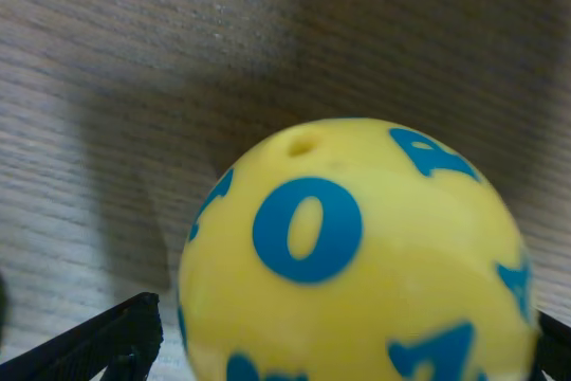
Measured sideways from the fingers, the position of the yellow ball is 0.7 cm right.
